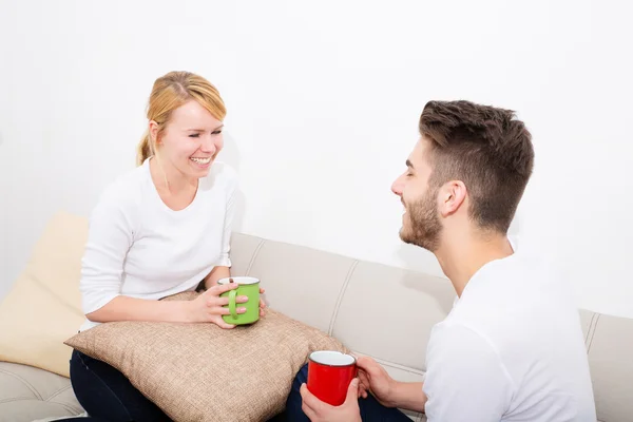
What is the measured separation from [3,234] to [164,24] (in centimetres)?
131

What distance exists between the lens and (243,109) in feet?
6.49

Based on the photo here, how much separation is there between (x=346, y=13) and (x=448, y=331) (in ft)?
3.83

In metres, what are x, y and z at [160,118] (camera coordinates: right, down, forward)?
(-0.44, -0.26, 1.62)

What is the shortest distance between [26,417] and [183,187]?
732mm

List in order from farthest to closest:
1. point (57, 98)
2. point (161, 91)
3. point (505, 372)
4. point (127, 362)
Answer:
point (57, 98), point (161, 91), point (127, 362), point (505, 372)

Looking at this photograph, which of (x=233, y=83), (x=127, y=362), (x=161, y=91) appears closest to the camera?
(x=127, y=362)

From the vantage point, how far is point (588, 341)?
1.29 meters

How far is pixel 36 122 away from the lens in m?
2.55

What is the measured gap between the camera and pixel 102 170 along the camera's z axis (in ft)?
7.82

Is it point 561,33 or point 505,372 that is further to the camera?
point 561,33

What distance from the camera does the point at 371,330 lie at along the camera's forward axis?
1.53 metres

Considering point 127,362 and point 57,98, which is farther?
point 57,98

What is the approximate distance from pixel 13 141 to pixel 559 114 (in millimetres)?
2304

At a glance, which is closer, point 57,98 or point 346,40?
point 346,40

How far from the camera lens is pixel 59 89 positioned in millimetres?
2475

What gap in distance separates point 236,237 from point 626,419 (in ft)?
3.96

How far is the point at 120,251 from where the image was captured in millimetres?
1546

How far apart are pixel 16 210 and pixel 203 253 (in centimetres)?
142

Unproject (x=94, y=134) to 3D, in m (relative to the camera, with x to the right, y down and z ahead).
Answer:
(-0.92, -0.32, 2.39)

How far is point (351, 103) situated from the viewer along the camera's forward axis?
1760mm

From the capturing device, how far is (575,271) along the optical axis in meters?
1.47

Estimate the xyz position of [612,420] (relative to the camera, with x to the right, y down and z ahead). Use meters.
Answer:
(0.63, 0.45, 1.22)
